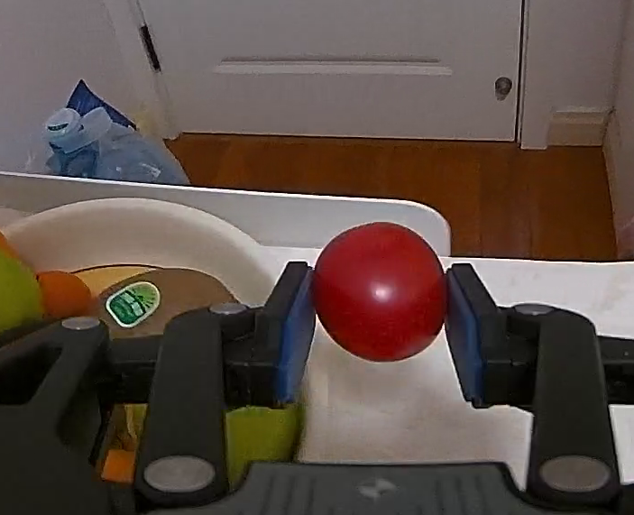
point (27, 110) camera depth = 108.7 centimetres.
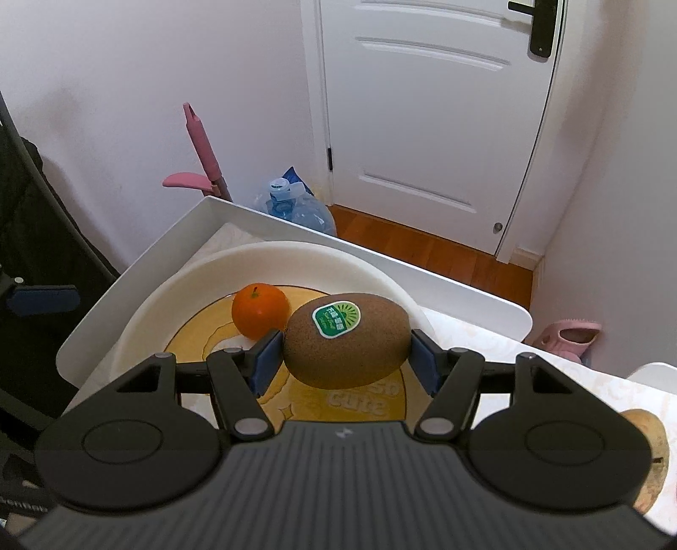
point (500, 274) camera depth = 117.6 centimetres.
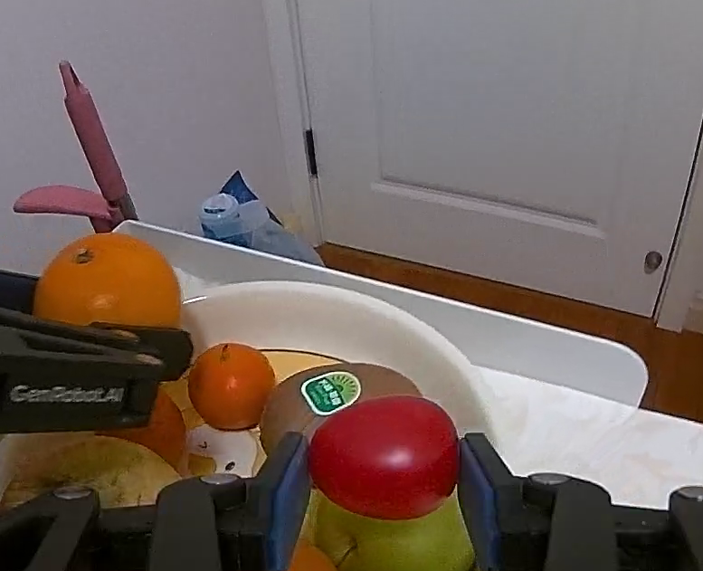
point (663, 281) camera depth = 125.1 centimetres.
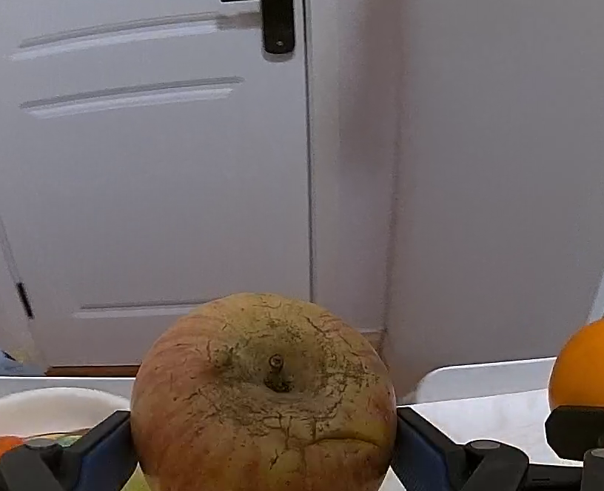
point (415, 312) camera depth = 112.3 centimetres.
